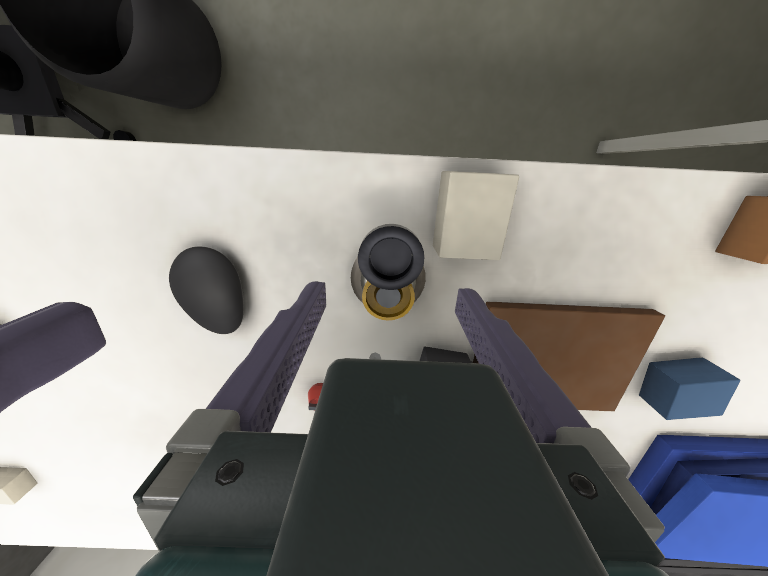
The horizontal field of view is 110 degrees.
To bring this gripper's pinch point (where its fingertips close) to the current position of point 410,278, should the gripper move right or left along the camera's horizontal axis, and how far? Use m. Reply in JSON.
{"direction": "right", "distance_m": 0.023}

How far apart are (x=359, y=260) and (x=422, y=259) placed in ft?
0.210

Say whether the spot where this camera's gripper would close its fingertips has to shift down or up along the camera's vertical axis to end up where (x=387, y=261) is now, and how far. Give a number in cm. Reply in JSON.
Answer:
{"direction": "up", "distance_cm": 3.4}

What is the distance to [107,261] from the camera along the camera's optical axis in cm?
36.3

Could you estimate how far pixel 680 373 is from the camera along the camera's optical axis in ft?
1.293

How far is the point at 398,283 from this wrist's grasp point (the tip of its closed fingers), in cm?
11.6

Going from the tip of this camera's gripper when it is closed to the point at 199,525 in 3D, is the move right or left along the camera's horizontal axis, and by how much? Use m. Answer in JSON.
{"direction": "left", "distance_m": 0.034}

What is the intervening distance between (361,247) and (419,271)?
0.064 m

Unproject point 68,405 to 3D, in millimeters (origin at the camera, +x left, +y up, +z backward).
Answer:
(549, -205, -470)

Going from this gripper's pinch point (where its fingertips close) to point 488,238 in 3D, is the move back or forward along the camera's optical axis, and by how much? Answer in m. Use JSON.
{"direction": "forward", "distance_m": 0.127}

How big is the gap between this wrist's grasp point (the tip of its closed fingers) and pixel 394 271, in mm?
127

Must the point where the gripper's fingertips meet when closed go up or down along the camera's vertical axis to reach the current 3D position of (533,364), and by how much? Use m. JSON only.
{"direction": "down", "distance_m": 0.023}

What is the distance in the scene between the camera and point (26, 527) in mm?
628

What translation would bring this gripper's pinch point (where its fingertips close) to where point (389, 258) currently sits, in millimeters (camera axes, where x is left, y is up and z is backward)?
(-1, 37, -118)

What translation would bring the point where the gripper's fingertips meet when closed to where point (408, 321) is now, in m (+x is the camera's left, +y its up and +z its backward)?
(-0.031, -0.043, -0.228)

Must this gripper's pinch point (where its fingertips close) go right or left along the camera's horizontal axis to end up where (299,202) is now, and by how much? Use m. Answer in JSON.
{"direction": "left", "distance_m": 0.108}

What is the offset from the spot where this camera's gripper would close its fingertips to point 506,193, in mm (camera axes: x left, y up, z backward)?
(-121, 103, -108)

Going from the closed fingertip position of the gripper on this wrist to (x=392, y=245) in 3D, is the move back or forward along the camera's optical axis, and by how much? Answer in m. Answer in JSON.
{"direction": "forward", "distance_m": 0.113}

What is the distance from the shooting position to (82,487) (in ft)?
1.853

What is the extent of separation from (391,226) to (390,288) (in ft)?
0.215
